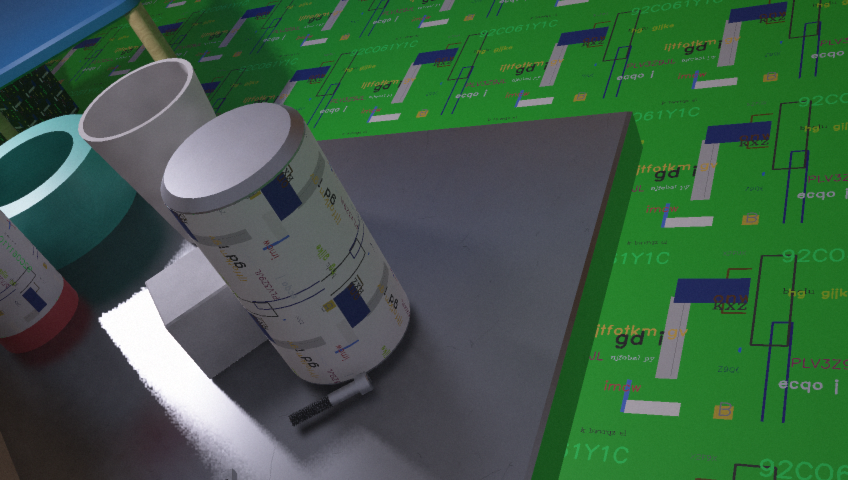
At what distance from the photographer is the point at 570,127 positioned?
0.51 metres

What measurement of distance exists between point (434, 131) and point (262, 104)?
175 millimetres

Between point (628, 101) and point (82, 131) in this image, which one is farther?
point (628, 101)

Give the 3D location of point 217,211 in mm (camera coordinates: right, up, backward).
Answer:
(-80, 11, -359)

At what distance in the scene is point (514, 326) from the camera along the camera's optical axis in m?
0.42

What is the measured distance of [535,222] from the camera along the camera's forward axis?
1.518ft

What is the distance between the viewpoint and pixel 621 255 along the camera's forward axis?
1381 millimetres

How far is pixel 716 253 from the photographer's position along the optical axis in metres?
1.32

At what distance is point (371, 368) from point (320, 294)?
0.05m

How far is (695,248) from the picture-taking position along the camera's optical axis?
1337 millimetres

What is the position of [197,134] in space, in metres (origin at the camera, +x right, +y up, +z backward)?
(-0.097, 0.045, -0.397)

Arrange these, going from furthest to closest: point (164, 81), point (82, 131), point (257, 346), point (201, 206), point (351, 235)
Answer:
1. point (164, 81)
2. point (82, 131)
3. point (257, 346)
4. point (351, 235)
5. point (201, 206)

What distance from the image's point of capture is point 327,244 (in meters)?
0.39

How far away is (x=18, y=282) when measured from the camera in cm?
52.7

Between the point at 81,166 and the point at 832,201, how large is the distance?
106.4 cm

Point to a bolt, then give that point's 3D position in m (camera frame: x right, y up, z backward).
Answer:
(333,398), at (-0.041, -0.072, -0.421)

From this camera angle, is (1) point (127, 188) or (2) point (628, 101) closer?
(1) point (127, 188)

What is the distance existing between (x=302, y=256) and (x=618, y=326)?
970 millimetres

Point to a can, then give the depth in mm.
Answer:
(288,241), 374 mm
